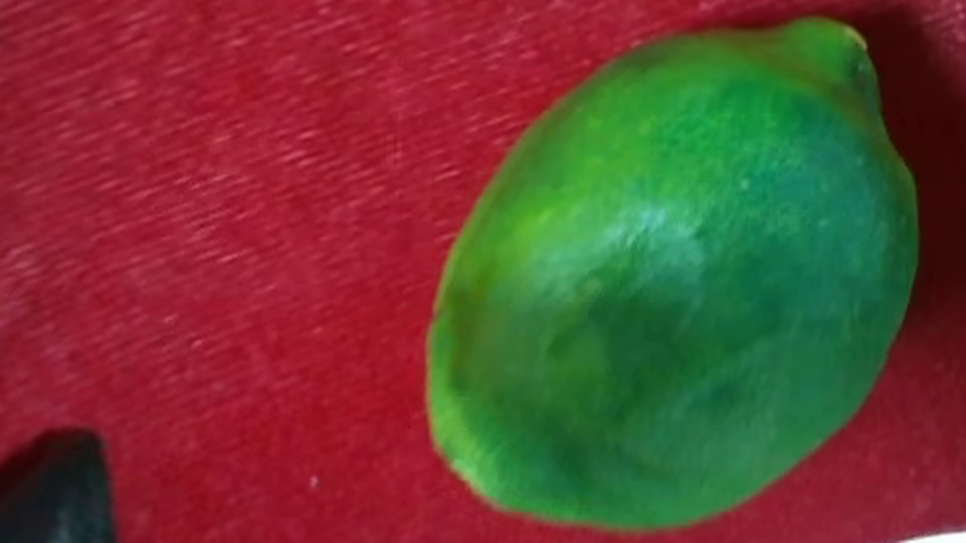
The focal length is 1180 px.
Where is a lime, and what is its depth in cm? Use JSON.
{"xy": [676, 277], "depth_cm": 15.1}
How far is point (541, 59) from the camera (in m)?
0.20
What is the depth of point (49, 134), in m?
0.21
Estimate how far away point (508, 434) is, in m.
0.16
